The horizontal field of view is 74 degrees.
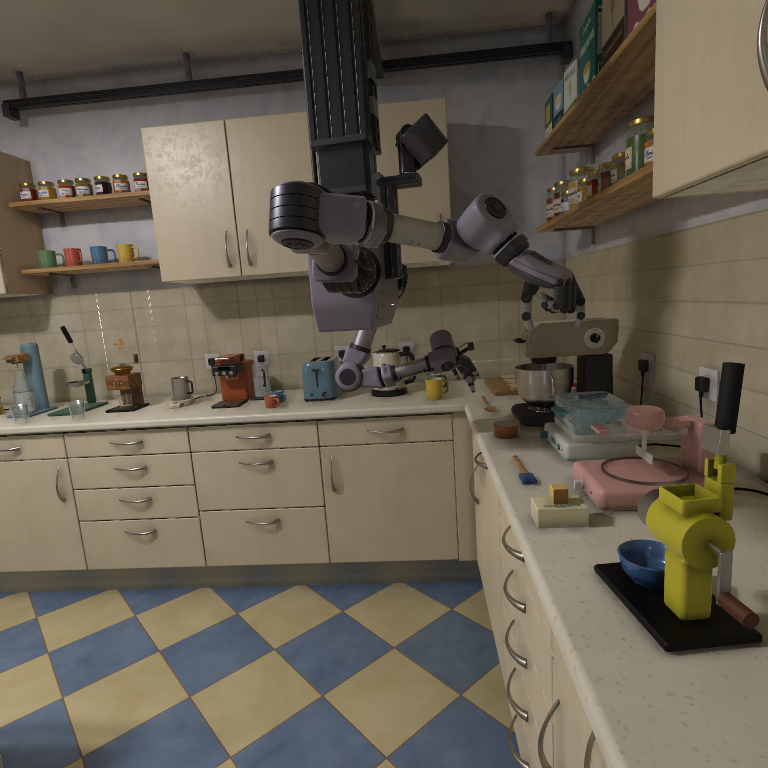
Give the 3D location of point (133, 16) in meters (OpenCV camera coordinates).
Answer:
(-1.055, -1.547, 2.125)

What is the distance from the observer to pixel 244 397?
253.6 centimetres

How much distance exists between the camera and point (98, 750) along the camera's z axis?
1604mm

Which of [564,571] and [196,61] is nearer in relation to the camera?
[564,571]

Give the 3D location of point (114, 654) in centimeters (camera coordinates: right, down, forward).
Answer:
(-109.7, 110.1, 205.4)

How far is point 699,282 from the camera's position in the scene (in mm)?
1373

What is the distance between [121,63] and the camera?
98.97 inches

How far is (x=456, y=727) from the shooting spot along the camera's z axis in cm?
159.8

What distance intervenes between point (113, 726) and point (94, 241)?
7.540ft

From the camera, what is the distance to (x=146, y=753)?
1.58m

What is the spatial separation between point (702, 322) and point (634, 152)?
1.606ft

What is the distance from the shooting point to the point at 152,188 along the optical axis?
2.36 meters

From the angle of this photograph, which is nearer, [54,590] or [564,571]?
[564,571]

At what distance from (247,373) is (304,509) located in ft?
2.44

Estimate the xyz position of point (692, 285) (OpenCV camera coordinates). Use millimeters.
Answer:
(861, -275, 1409)

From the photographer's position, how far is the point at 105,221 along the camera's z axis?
272.9cm

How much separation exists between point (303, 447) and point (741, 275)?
1716mm

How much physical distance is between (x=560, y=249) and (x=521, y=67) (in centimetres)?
89.5

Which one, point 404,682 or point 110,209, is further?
point 110,209

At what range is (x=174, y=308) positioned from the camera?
278.1 cm

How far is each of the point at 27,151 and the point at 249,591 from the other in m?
2.58

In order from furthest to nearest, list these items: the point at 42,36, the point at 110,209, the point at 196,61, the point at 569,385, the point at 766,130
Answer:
the point at 110,209 > the point at 196,61 > the point at 42,36 > the point at 569,385 > the point at 766,130

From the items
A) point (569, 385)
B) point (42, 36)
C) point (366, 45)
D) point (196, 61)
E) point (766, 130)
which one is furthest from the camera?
point (196, 61)
